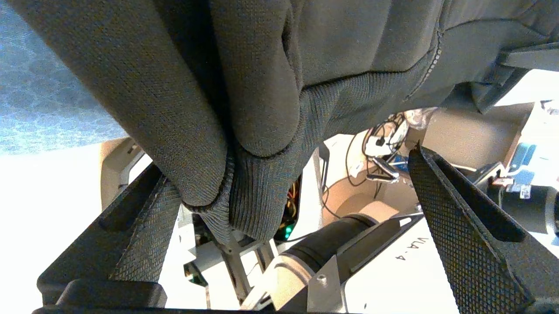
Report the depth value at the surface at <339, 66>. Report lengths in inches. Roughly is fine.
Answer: 6in.
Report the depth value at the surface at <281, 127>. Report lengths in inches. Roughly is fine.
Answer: 4in.
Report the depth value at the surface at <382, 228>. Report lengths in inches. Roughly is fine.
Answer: 15in.
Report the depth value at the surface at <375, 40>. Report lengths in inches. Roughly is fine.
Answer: 6in.
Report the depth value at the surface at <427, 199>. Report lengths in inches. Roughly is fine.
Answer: 4in.
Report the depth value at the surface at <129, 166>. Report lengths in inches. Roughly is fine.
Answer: 18in.
